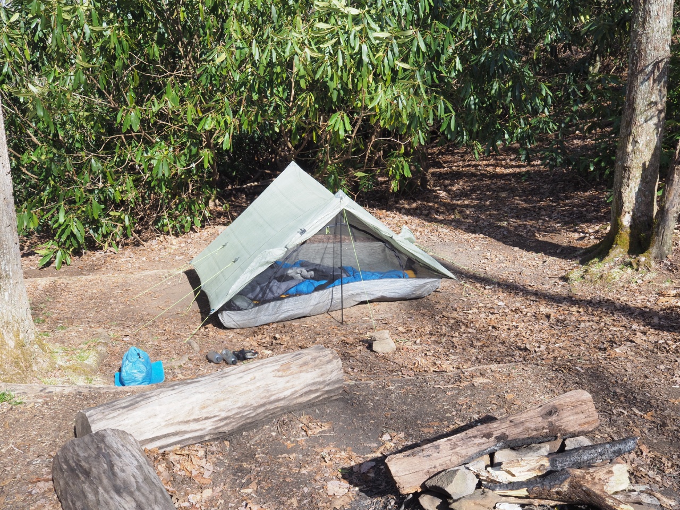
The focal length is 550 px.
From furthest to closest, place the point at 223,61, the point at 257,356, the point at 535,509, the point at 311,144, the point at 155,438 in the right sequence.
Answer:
the point at 311,144 → the point at 223,61 → the point at 257,356 → the point at 155,438 → the point at 535,509

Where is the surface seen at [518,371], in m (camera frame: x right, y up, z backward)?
(1.59, -1.03, -4.87)

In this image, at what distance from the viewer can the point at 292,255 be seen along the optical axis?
261 inches

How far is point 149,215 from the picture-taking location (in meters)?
10.5

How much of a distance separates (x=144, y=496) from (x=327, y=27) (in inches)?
201

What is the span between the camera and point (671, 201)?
252 inches

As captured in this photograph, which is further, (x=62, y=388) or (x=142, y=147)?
(x=142, y=147)

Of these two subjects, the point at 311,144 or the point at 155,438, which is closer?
the point at 155,438

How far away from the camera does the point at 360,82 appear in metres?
7.27

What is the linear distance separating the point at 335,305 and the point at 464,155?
351 inches

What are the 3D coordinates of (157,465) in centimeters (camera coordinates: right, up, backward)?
(-116, -133, -347)

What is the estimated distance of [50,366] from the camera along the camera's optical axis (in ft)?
16.3

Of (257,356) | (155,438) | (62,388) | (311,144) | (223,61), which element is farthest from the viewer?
(311,144)

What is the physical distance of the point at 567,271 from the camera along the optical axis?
7.28 m

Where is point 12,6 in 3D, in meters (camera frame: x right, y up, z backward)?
(-4.86, 3.68, -8.11)

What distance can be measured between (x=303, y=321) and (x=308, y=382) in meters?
2.48

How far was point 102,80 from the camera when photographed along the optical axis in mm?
7871

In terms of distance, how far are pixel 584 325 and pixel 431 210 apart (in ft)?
18.3

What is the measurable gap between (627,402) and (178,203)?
27.5 feet

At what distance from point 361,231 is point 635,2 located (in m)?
4.29

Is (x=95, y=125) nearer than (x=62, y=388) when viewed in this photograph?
No

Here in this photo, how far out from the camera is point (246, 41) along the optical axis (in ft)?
26.0

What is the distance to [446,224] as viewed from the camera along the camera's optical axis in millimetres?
10156
